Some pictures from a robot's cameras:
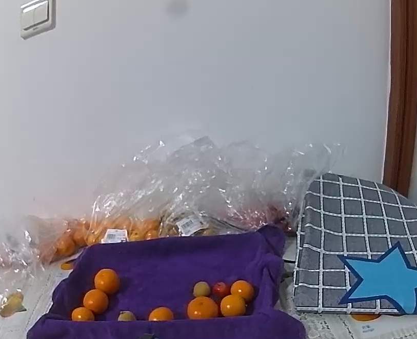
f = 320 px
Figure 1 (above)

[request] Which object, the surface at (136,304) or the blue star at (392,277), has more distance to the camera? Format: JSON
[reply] {"answer": "surface at (136,304)"}
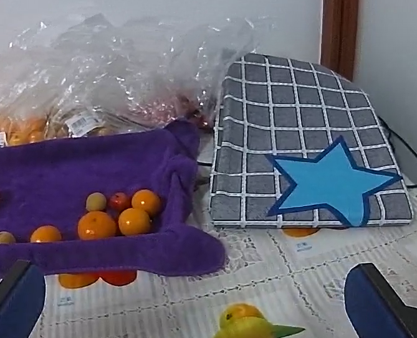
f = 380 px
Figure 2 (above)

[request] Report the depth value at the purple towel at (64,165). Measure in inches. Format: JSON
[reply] {"answer_in": 20}
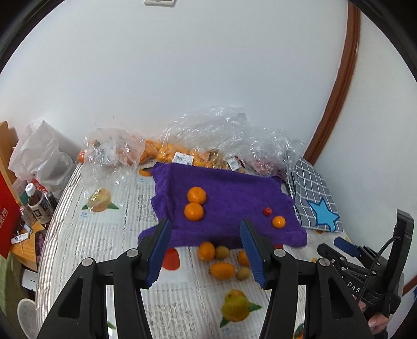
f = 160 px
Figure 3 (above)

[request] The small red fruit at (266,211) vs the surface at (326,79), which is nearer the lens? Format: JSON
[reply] {"answer": "small red fruit at (266,211)"}
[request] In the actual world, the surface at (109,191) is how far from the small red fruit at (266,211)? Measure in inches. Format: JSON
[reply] {"answer_in": 15}
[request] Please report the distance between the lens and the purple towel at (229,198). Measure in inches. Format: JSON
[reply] {"answer_in": 16}
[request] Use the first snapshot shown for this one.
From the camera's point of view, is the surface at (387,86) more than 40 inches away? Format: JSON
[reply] {"answer": false}
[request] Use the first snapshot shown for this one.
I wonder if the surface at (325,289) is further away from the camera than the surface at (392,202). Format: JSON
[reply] {"answer": false}
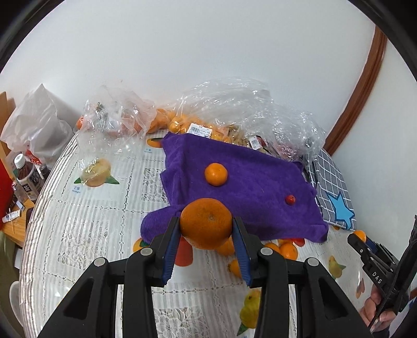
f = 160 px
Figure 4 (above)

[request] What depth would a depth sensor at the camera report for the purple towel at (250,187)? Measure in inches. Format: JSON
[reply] {"answer_in": 13}
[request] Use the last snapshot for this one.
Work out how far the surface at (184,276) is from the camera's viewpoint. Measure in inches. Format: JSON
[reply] {"answer_in": 7}
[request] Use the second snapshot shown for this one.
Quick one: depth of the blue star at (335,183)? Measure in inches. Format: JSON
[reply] {"answer_in": 17}
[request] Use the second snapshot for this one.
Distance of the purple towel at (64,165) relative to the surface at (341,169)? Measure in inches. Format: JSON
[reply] {"answer_in": 15}
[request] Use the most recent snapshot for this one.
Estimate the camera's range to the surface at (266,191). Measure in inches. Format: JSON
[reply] {"answer_in": 14}
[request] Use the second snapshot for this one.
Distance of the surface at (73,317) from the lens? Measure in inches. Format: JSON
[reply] {"answer_in": 13}
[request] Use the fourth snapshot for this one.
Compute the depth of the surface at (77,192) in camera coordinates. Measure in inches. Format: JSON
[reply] {"answer_in": 8}
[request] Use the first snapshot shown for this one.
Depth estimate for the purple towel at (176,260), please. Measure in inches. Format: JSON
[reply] {"answer_in": 21}
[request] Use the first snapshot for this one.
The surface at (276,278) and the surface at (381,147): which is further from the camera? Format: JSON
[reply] {"answer": "surface at (381,147)"}
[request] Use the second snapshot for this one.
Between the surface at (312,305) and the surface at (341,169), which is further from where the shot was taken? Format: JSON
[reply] {"answer": "surface at (341,169)"}
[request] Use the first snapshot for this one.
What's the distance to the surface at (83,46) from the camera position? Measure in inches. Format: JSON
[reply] {"answer_in": 24}
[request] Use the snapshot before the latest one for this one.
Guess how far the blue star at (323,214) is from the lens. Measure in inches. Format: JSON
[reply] {"answer_in": 17}
